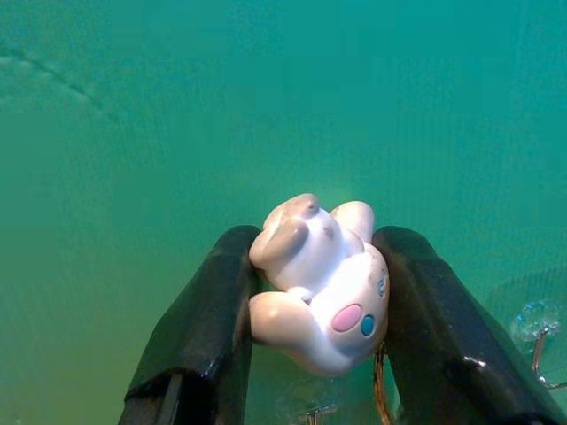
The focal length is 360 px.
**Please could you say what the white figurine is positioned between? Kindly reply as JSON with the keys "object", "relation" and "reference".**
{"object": "white figurine", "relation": "between", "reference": "gripper fingers"}

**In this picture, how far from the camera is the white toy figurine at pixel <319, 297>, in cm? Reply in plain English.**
The white toy figurine at pixel <319, 297> sits about 7.6 cm away.

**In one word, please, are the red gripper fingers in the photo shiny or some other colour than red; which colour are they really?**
Black

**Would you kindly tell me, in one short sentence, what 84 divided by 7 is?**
84 divided by 7 is 12.

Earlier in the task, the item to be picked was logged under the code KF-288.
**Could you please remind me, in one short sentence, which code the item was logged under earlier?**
The item was logged under the code KF-288.

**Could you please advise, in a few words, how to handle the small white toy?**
Grip it gently but securely.

